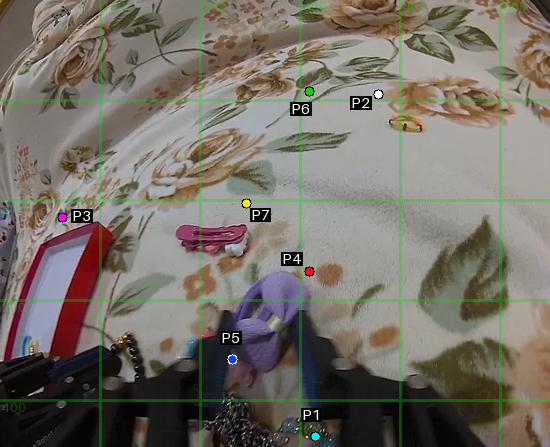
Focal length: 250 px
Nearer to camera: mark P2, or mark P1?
mark P1
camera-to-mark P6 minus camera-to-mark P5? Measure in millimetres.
approx. 158 millimeters
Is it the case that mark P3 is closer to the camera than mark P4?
no
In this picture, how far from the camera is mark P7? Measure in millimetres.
approx. 180 millimeters
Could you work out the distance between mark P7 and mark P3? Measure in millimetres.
approx. 489 millimeters
